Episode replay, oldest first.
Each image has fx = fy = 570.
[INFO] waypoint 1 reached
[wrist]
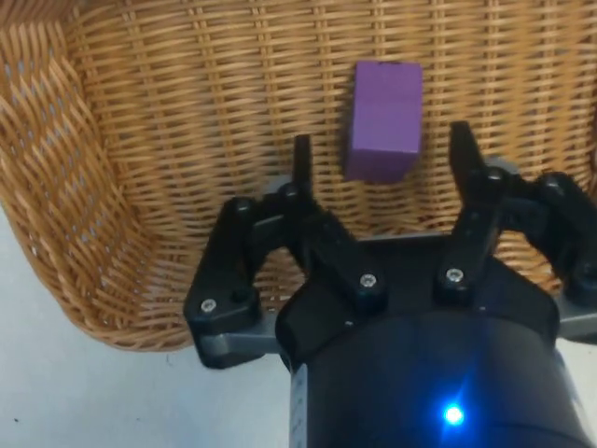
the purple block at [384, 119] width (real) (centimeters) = 3.2
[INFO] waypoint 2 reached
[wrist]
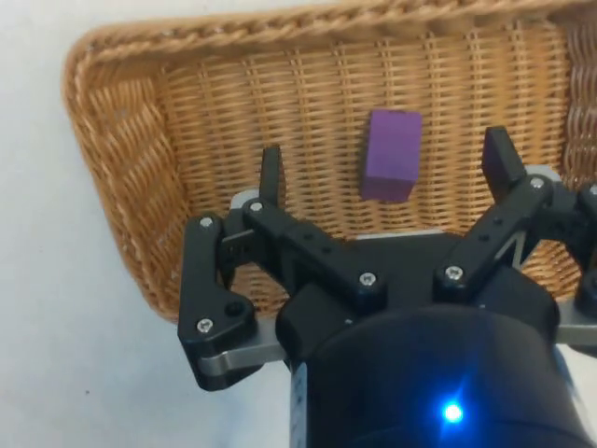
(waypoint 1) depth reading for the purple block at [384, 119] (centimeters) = 25.4
